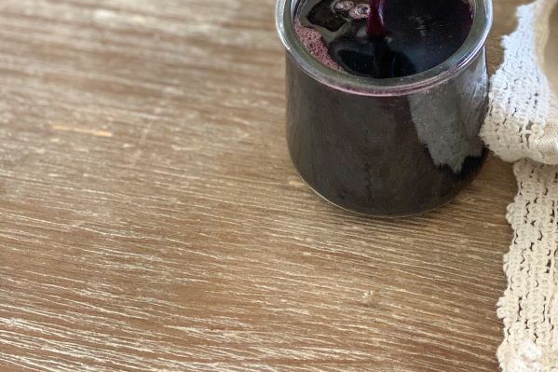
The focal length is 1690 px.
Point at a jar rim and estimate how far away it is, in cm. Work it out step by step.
Pixel: (381, 84)
Endpoints: (276, 17), (487, 34)
Apparent span = √((487 - 276)² + (34 - 17)²) = 212 px
Physical span ≈ 7.4 cm
Distance from the camera = focal length × physical span / apparent span = 1690 × 7.4 / 212 = 59.0 cm
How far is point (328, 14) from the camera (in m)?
0.602
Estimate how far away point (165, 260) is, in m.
0.586
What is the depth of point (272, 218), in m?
0.602
